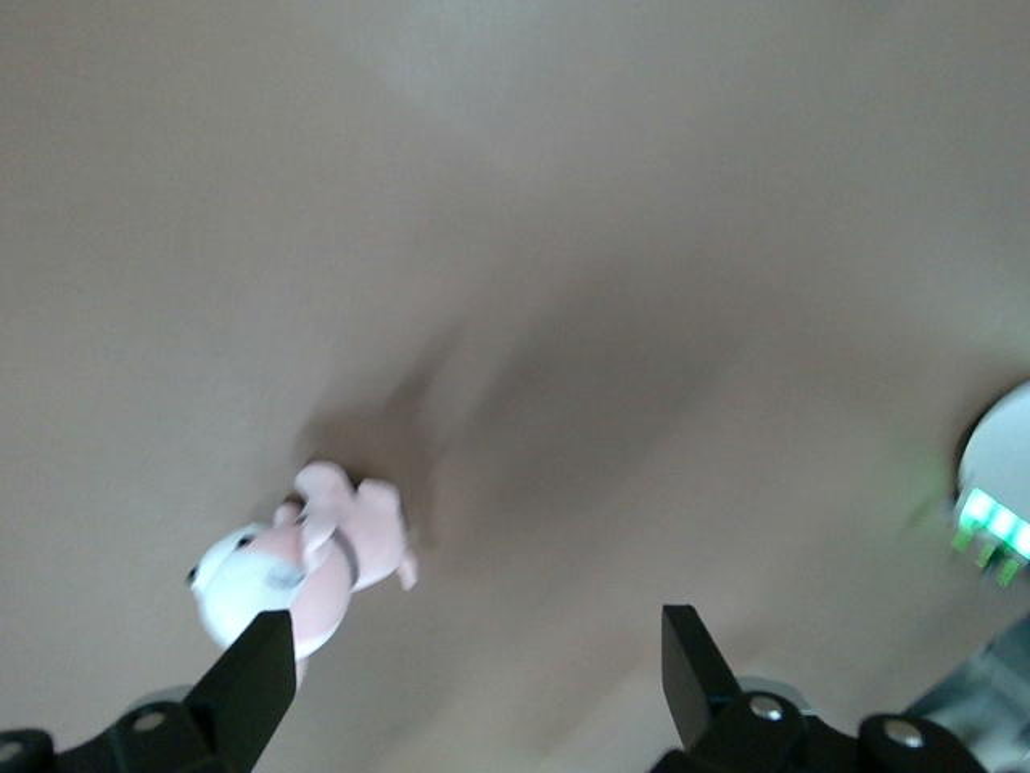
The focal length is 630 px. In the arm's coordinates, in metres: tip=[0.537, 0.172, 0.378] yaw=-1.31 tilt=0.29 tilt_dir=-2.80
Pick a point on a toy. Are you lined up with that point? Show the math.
Toy: at (301, 564)
Spot straight below the gripper: (488, 277)
Offset right in the picture ≈ -0.138 m
Offset up in the picture ≈ -0.170 m
Picture right, in the arm's axes = (cos(yaw), sin(yaw)) = (cos(-1.31), sin(-1.31)) = (0.258, -0.966)
Picture up, in the arm's axes = (-sin(yaw), cos(yaw)) = (0.966, 0.258)
Move = offset right × picture right + offset up × picture up = -0.138 × (0.258, -0.966) + (-0.170) × (0.966, 0.258) = (-0.200, 0.089) m
Goal = tip + move = (0.537, 0.172) + (-0.200, 0.089) = (0.337, 0.261) m
Length of the move = √((-0.200)² + 0.089²) = 0.219 m
Lined up (within 0.02 m)? 0.219 ≥ 0.02, so no
